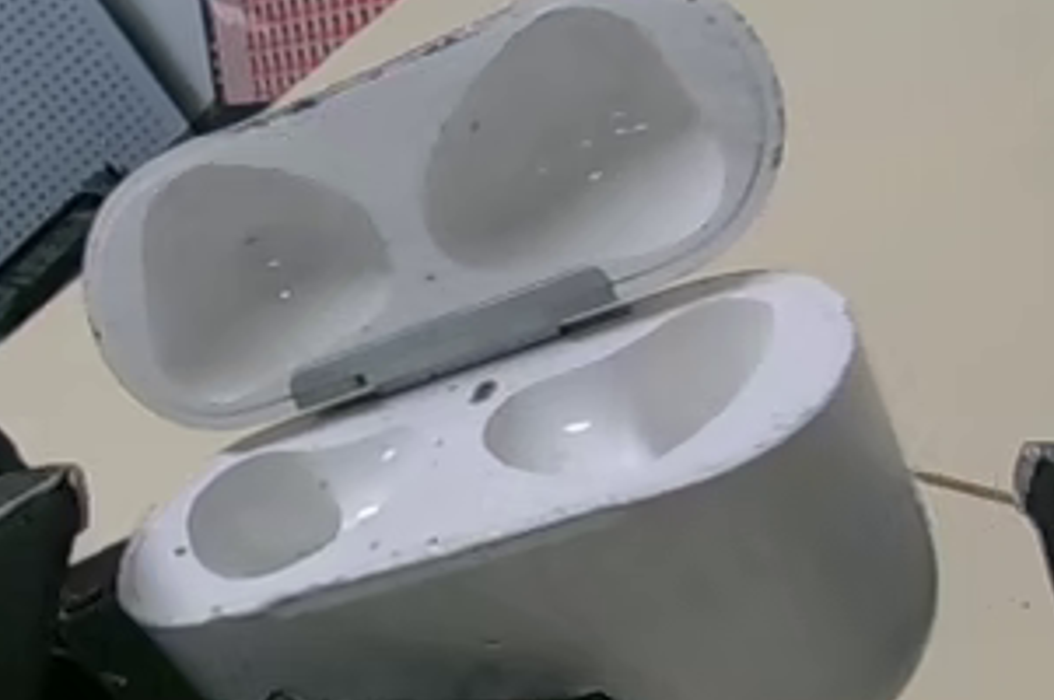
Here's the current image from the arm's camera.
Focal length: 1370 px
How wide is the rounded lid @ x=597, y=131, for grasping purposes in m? 0.019 m
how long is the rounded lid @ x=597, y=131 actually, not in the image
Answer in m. 0.056 m
